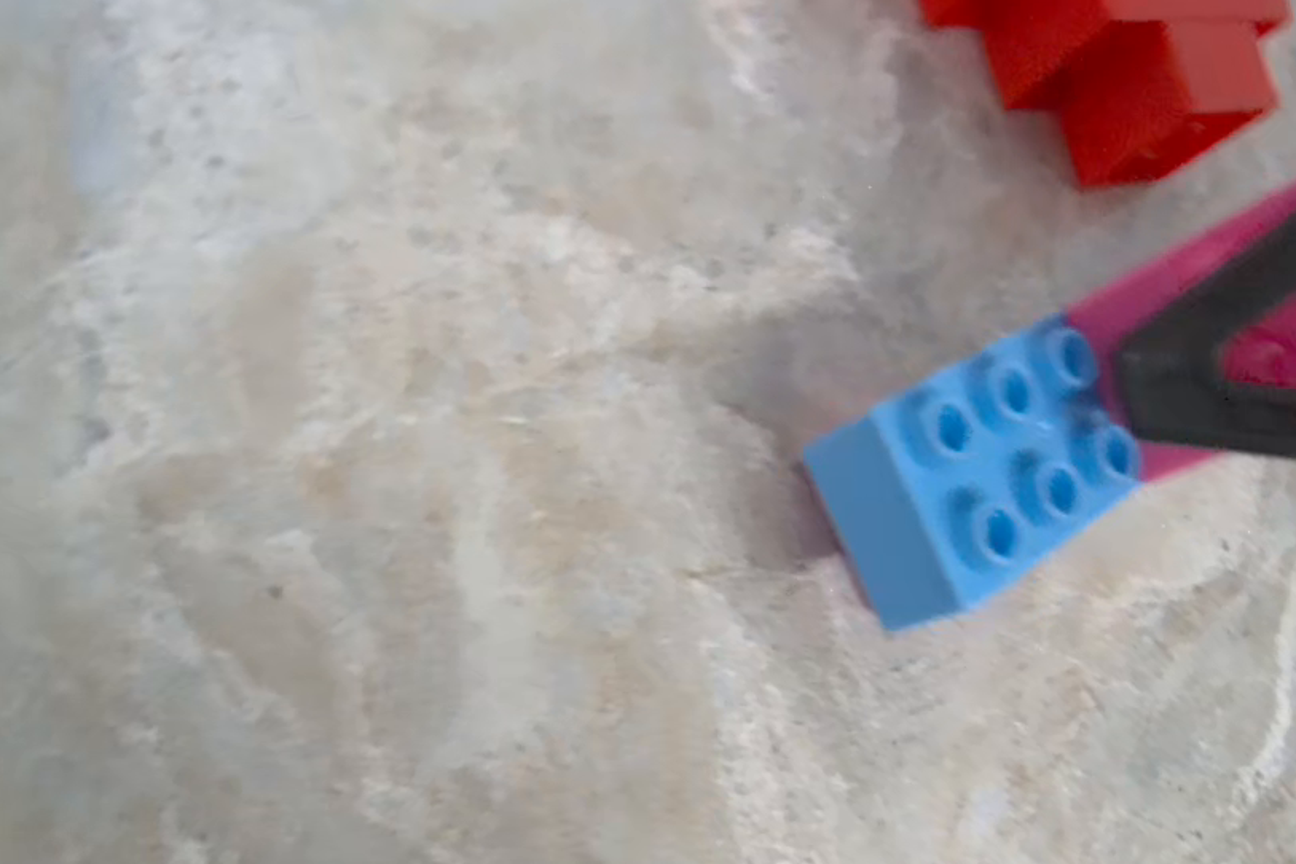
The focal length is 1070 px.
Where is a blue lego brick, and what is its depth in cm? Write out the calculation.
Position in the image: (993, 458)
Endpoints: (931, 378), (1027, 570)
Apparent span = √((1027 - 931)² + (570 - 378)²) = 215 px
True span ≈ 3.1 cm
Depth = focal length × true span / apparent span = 1070 × 3.1 / 215 = 15.4 cm
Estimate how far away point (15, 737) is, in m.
0.14
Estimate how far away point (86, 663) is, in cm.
14.2
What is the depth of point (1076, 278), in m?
0.24
